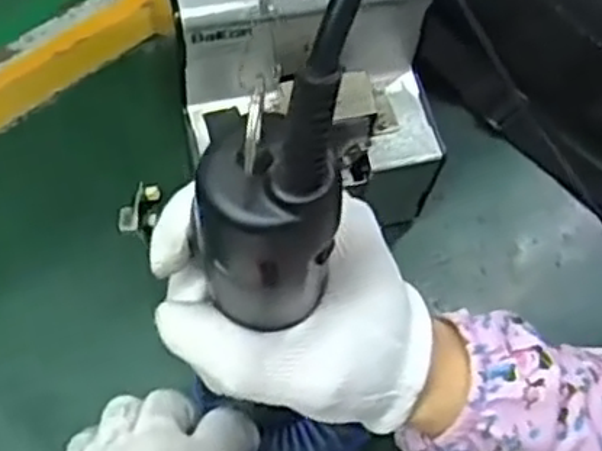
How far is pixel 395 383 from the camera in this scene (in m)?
0.308

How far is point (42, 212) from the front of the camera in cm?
48.6

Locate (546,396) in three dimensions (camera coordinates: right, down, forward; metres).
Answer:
(0.092, 0.063, 0.330)

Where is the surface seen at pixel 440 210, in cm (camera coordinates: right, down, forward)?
(8.1, -0.9, 49.8)

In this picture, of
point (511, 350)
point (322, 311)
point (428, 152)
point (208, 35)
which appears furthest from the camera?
point (428, 152)

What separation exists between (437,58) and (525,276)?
141 mm

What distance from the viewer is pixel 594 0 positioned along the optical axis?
1.615ft

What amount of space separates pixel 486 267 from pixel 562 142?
0.352 ft

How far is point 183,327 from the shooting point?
0.274 meters

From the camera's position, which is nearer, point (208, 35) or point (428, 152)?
point (208, 35)

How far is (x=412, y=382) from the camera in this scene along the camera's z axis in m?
0.312

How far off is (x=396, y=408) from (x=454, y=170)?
0.223 m

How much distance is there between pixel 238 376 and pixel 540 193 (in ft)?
0.973

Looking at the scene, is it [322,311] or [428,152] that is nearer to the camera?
[322,311]

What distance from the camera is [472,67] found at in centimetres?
52.8

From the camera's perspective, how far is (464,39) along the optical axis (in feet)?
1.716

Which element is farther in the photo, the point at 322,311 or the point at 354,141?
the point at 354,141

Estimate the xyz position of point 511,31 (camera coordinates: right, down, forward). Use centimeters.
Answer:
(13.2, -12.2, 52.4)

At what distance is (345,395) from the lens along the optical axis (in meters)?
0.290

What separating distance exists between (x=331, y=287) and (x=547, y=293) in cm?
24.1

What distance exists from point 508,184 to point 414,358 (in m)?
0.232

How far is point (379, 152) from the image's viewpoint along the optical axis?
16.67 inches

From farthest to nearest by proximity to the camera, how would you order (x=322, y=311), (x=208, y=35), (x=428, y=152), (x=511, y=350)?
(x=428, y=152) → (x=208, y=35) → (x=511, y=350) → (x=322, y=311)
